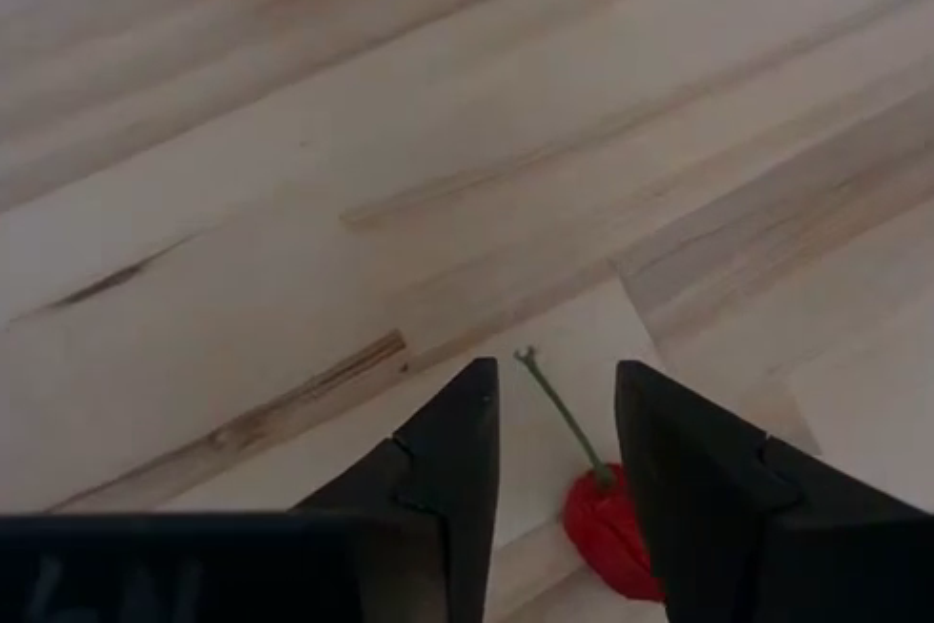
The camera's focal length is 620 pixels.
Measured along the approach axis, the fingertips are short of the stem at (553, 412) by 2.7 centimetres.
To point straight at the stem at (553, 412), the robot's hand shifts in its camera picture down.
